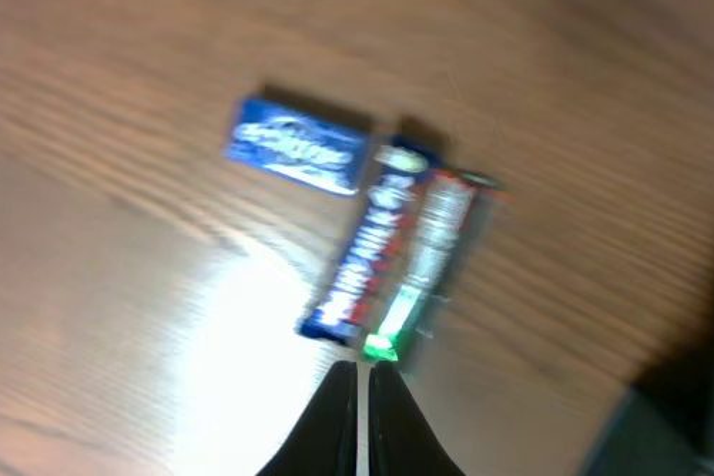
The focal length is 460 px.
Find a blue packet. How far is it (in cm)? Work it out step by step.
Pixel: (335, 321)
Endpoints: (324, 338), (416, 144)
Apparent size = √((416 − 324)² + (338 − 144)²) = 215 px
Actual size ≈ 13.2 cm
Depth = focal length × actual size / apparent size = 460 × 13.2 / 215 = 28.2 cm
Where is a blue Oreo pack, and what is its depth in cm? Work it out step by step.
Pixel: (288, 143)
Endpoints: (235, 125), (362, 167)
Apparent size = √((362 − 235)² + (167 − 125)²) = 134 px
Actual size ≈ 7.8 cm
Depth = focal length × actual size / apparent size = 460 × 7.8 / 134 = 26.8 cm
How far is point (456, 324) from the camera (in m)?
0.300
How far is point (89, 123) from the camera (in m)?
0.302
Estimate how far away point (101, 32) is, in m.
0.291
